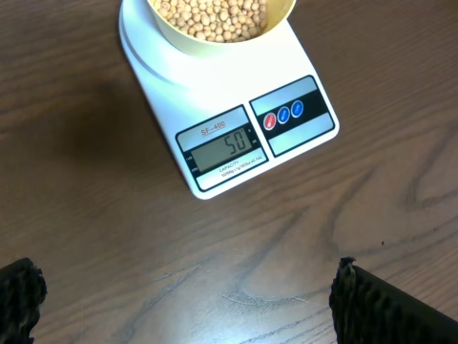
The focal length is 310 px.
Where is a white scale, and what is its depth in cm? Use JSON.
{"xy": [242, 109], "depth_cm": 27.3}
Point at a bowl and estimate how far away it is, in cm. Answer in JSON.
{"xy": [196, 47], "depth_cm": 22.7}
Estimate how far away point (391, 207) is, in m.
0.292
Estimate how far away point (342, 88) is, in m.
0.309
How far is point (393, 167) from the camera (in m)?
0.299
